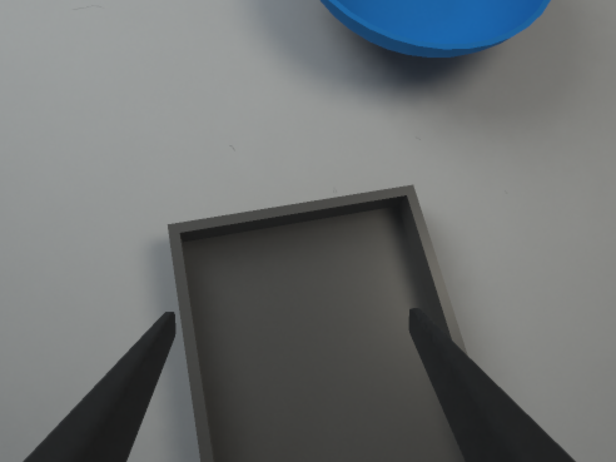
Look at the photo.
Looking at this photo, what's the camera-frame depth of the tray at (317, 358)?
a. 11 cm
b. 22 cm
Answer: b
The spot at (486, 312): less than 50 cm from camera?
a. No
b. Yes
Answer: b
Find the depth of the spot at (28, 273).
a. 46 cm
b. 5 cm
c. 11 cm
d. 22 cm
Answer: d
